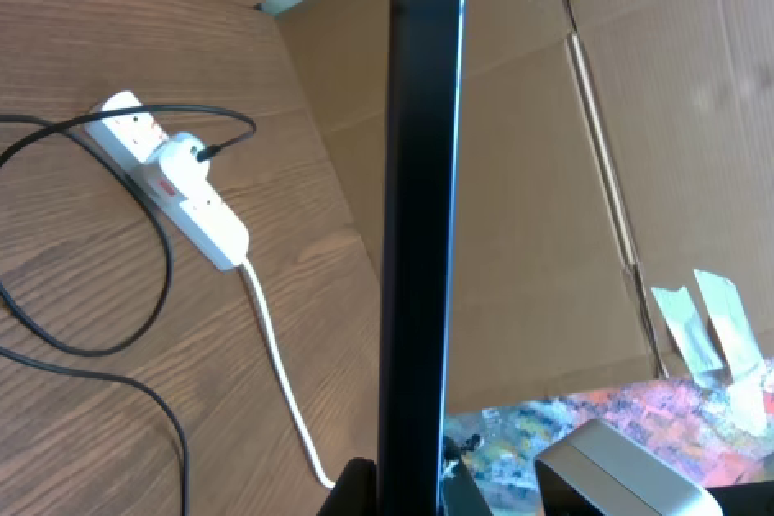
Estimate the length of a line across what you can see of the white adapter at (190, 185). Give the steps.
Physical span ≈ 18.3 cm
Endpoints: (122, 117), (248, 243)
Apparent span = √((248 - 122)² + (243 - 117)²) = 178 px
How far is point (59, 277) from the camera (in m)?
0.42
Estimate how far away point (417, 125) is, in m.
0.07
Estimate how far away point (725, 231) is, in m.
0.85
